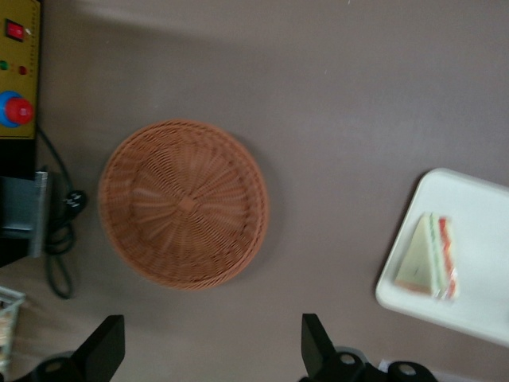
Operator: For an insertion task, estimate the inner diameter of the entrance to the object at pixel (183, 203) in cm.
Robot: 27.5
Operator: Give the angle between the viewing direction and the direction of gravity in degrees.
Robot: 9
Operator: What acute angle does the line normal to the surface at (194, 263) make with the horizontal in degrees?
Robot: 57
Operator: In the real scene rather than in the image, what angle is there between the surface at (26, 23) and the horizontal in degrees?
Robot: 86
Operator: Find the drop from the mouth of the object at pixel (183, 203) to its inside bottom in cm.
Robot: 3.8
